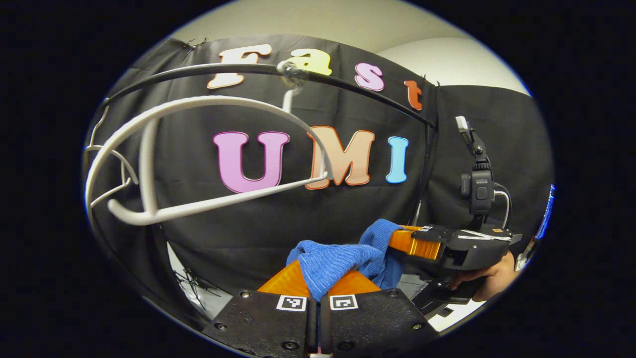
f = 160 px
The estimated depth of point (x=267, y=88) from the camera is 55.1 cm.
From where the picture was taken, point (x=271, y=174) is about 62.8 cm away.
A string stretched from point (x=365, y=203) to point (x=267, y=88) would measure 77.1 cm.
Between point (x=365, y=203) and point (x=277, y=162), the greater distance from the camera belongs to point (x=365, y=203).
The z-distance from the camera to point (x=260, y=230) is 63.1 cm.
